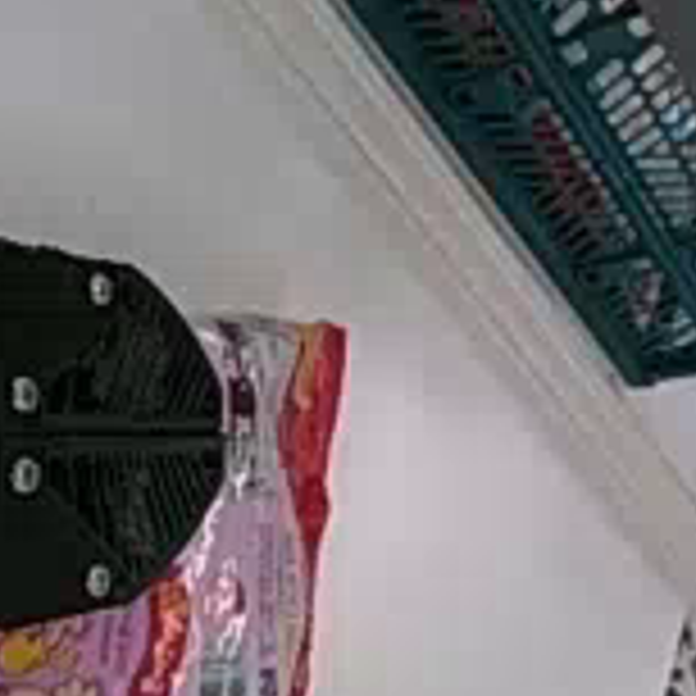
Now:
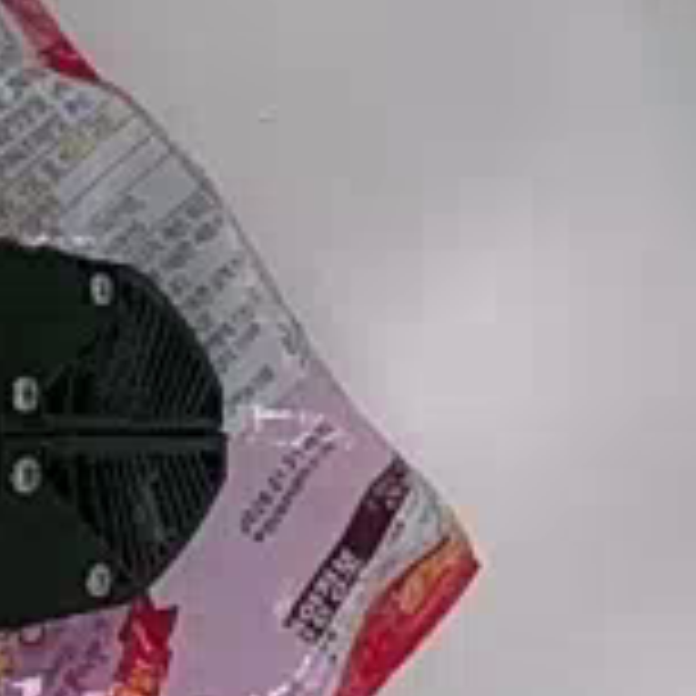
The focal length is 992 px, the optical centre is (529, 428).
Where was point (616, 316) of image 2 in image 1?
[384, 632]
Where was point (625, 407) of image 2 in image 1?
out of view
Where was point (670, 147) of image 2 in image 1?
[423, 444]
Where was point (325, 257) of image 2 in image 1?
out of view
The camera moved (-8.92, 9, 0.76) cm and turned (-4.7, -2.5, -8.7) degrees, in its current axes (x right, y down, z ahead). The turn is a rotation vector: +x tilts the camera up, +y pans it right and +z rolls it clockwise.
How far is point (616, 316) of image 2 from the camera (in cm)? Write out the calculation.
In image 1: (384, 632)
Lens distortion: small
Corrected for the turn = (384, 632) rotated by (4.7, 2.5, 8.7) degrees = (407, 527)
Disparity in y = 527 - 316 = 211 px
Pixels from centre = 527 - 428 = 99 px
Depth = (focal length · move down - pixels from centre · move ahead) / disparity = (992 · 9 - 99 · 0.76) / 211 = (8928 - 75.24) / 211 = 8852.76 / 211 = 42.0 cm
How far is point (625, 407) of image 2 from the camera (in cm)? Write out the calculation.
In image 1: out of view, so can't triangulate
Estimated depth ≈ 42.5 cm
